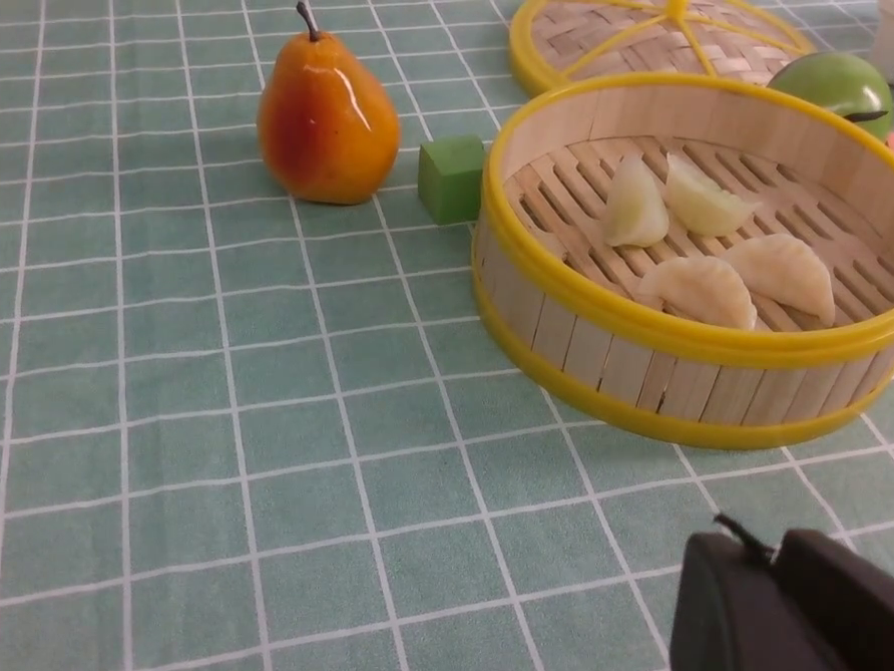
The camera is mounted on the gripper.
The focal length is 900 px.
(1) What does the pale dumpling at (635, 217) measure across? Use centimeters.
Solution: About 2.9 cm across.
